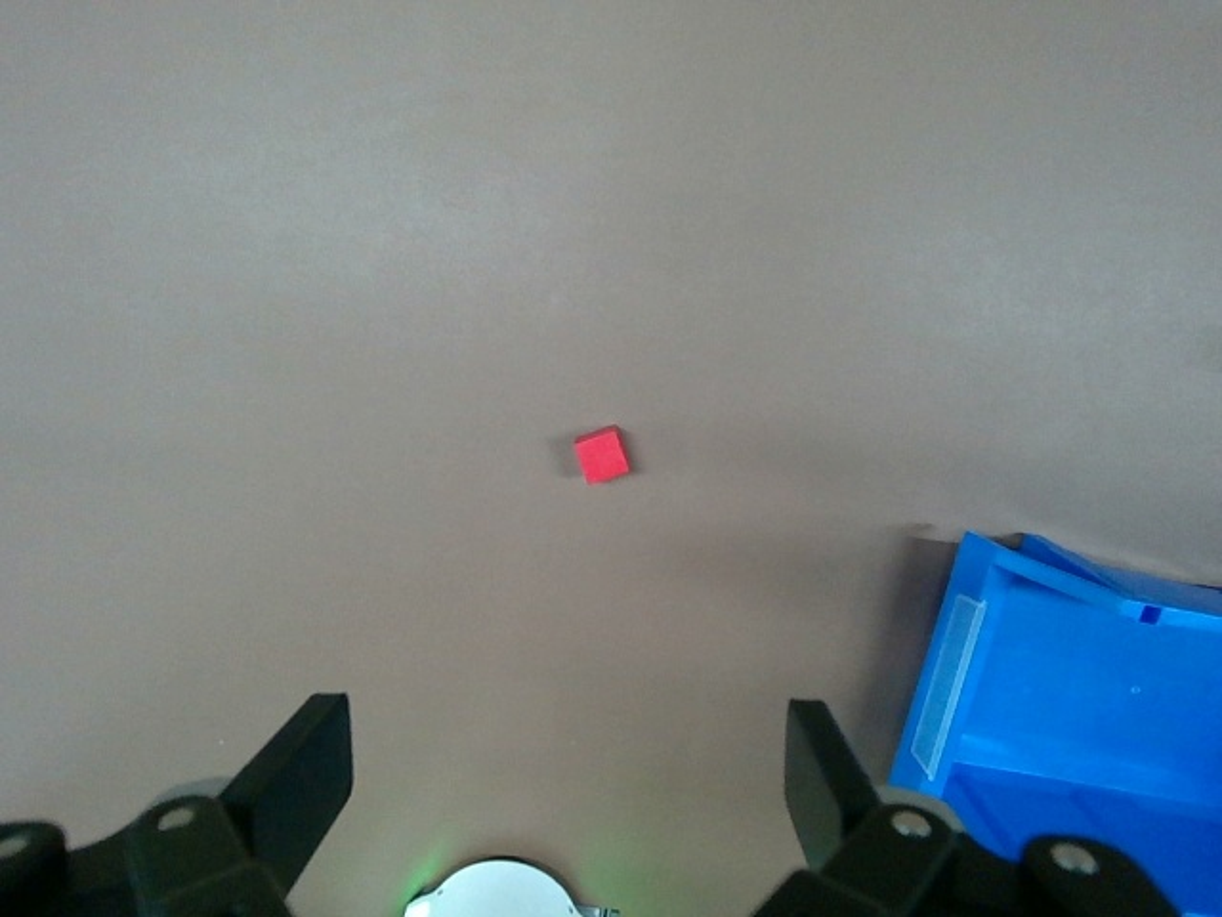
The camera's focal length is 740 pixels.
the red cube width estimate (centimeters): 4
distance between the red cube at column 600, row 449 and the blue bin at column 1066, row 711 (centimeters): 47
